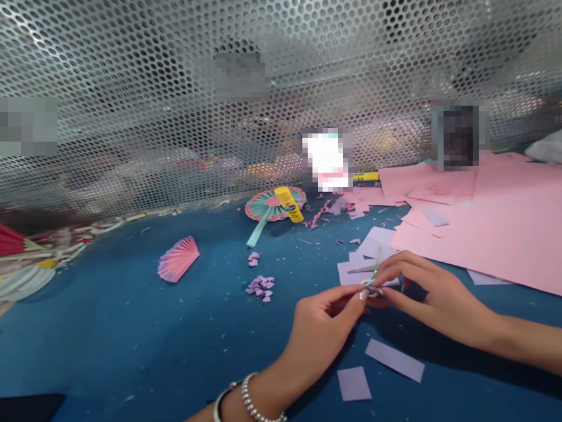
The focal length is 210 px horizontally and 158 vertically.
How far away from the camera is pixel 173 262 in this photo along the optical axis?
41.9 cm

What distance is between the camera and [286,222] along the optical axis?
431 mm

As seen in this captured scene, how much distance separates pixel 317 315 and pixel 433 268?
0.425 feet

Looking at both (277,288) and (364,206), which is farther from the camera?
(364,206)

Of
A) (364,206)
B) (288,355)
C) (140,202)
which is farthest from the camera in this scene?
(140,202)

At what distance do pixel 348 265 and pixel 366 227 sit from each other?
0.101 meters

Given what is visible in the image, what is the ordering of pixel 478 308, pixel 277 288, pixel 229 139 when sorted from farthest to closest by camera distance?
pixel 229 139 → pixel 277 288 → pixel 478 308

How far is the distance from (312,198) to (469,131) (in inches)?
14.02

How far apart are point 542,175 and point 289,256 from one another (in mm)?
496

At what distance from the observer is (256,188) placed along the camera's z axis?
0.555 m

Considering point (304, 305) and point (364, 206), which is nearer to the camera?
point (304, 305)

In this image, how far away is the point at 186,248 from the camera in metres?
0.444

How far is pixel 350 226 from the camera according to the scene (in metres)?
0.363

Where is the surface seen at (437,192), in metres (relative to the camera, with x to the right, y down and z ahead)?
(0.292, -0.047, 0.357)

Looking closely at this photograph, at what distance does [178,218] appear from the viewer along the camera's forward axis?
0.577 meters

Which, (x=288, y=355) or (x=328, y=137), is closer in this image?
(x=288, y=355)

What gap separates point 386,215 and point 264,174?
31.4 centimetres

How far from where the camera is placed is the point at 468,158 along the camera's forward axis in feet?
1.192

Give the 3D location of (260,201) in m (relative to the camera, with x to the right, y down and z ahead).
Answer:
(-0.045, -0.027, 0.505)

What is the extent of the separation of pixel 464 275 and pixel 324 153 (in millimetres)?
374

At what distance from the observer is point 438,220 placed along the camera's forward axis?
0.307m

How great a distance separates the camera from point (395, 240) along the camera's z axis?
1.007 ft

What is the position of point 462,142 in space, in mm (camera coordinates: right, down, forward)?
(356, -181, 372)
